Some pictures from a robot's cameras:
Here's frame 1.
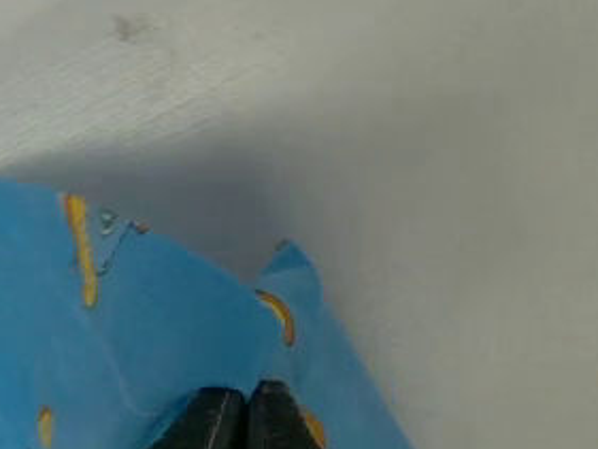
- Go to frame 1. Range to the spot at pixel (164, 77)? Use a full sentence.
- The distance from the camera to the spot at pixel (164, 77) is 39.1 cm.
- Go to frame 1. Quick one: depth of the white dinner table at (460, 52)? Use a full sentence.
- The white dinner table at (460, 52) sits 40.1 cm from the camera.
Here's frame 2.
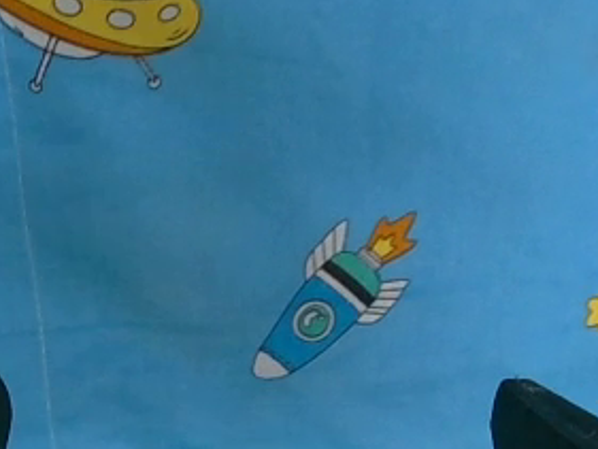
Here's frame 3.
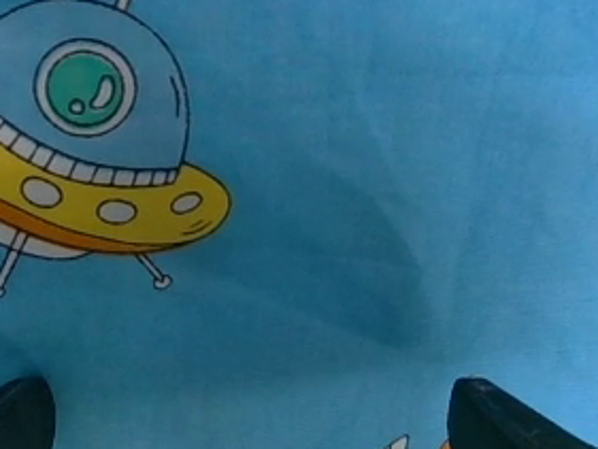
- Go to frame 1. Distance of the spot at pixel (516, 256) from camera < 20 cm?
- Nope
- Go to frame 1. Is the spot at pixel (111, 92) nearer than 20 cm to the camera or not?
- Nope
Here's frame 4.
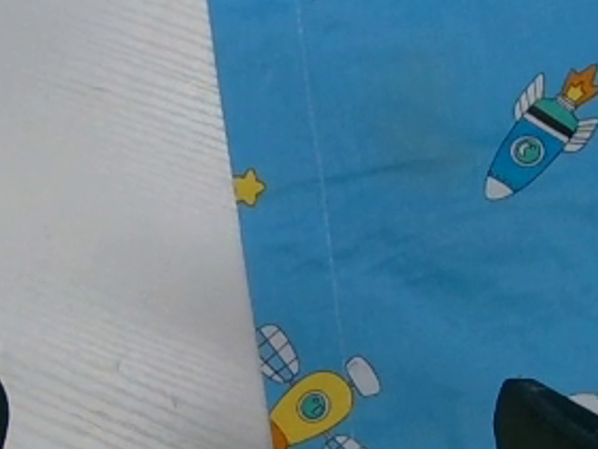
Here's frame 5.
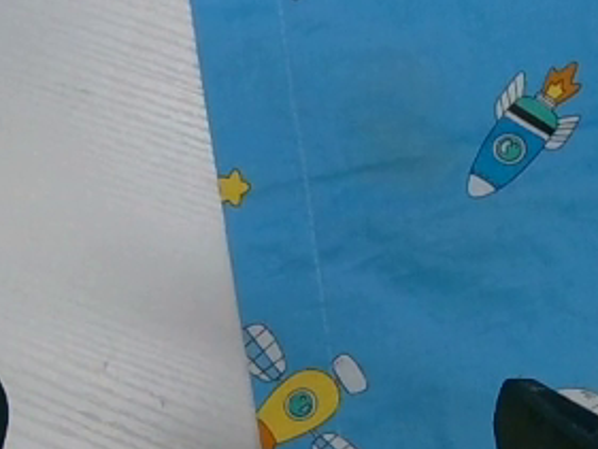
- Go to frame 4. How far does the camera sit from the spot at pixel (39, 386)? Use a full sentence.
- Measured from the camera, the spot at pixel (39, 386) is 29.1 cm away.
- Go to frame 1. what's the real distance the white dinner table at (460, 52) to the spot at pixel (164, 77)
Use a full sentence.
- The vector from the white dinner table at (460, 52) to the spot at pixel (164, 77) has a length of 13.9 cm.
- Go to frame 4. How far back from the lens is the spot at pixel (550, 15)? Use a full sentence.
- The camera sees the spot at pixel (550, 15) at a depth of 29.2 cm.
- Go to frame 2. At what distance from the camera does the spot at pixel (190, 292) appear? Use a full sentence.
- The distance between the lens and the spot at pixel (190, 292) is 21.5 cm.
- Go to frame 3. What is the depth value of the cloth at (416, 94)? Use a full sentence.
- The estimated depth of the cloth at (416, 94) from the camera is 13.3 cm.
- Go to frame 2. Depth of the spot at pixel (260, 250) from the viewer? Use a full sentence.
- The distance from the camera to the spot at pixel (260, 250) is 21.5 cm.
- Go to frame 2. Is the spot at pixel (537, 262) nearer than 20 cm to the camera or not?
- Nope
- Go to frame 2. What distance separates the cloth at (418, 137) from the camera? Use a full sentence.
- The cloth at (418, 137) lies at roughly 21.6 cm from the camera.
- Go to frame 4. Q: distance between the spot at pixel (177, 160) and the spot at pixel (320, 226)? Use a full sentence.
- The direct distance between the spot at pixel (177, 160) and the spot at pixel (320, 226) works out to 5.5 cm.
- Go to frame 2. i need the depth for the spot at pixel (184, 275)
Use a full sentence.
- Looking through the camera, the spot at pixel (184, 275) is about 21.3 cm away.
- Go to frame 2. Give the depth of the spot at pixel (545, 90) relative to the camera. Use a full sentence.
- Measured from the camera, the spot at pixel (545, 90) is 22.0 cm away.
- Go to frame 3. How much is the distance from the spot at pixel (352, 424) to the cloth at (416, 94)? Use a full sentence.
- The Euclidean distance from the spot at pixel (352, 424) to the cloth at (416, 94) measures 6.5 cm.
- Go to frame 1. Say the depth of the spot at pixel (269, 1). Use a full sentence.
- The spot at pixel (269, 1) is at a depth of 39.1 cm.
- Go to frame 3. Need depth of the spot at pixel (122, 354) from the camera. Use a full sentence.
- The spot at pixel (122, 354) has a depth from the camera of 14.3 cm.
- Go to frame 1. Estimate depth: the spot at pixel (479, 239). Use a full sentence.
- The estimated depth of the spot at pixel (479, 239) from the camera is 41.2 cm.
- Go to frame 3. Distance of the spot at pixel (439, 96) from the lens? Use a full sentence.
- Relative to the camera, the spot at pixel (439, 96) sits at a depth of 13.4 cm.
